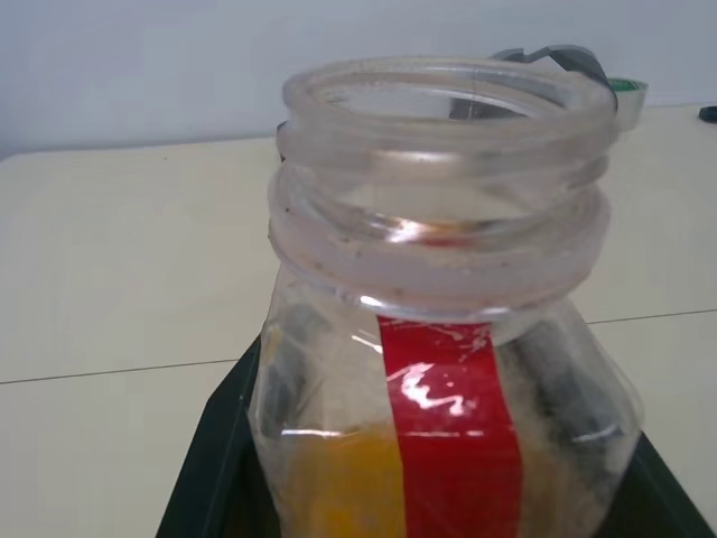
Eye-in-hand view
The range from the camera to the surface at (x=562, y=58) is twenty-nine centimetres.
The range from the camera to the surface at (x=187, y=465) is six centimetres.
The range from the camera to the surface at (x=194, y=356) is twenty-four centimetres.
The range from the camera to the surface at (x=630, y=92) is forty-five centimetres.
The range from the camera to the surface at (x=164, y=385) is twenty-three centimetres.
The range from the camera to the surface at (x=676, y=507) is six centimetres.
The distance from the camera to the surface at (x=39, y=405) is twenty-two centimetres.
